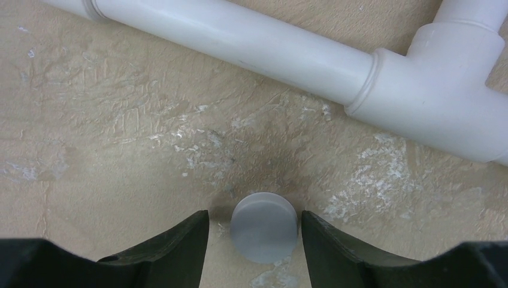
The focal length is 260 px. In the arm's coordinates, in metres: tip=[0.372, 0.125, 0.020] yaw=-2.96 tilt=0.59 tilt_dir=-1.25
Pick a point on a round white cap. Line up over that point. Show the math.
Round white cap: at (264, 227)
Spot straight below the gripper: (254, 211)
Gap right in the image ≈ 0.006 m
Gap up in the image ≈ -0.006 m
Image right, in the arm's axes = (cos(yaw), sin(yaw)) = (cos(-2.96), sin(-2.96)) = (-0.984, -0.181)
Image up, in the arm's axes = (-sin(yaw), cos(yaw)) = (0.181, -0.984)
Move = gap right × image right + gap up × image up = 0.006 × (-0.984, -0.181) + (-0.006) × (0.181, -0.984) = (-0.007, 0.005) m
Goal = tip + move = (0.372, 0.125) + (-0.007, 0.005) = (0.365, 0.130) m
Length of the move = √((-0.007)² + 0.005²) = 0.009 m
Lined up before the move (within 0.02 m)? 0.009 < 0.02, so yes
